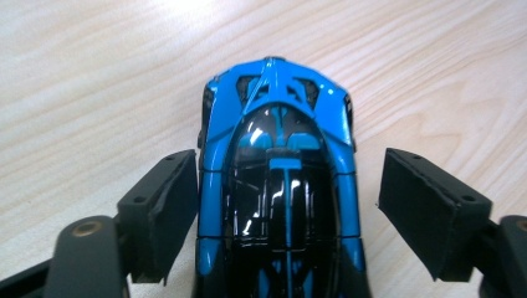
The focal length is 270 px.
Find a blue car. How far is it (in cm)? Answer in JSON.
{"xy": [279, 245], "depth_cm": 8.0}
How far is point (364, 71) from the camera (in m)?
0.159
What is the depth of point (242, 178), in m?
0.089
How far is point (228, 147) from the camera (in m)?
0.094
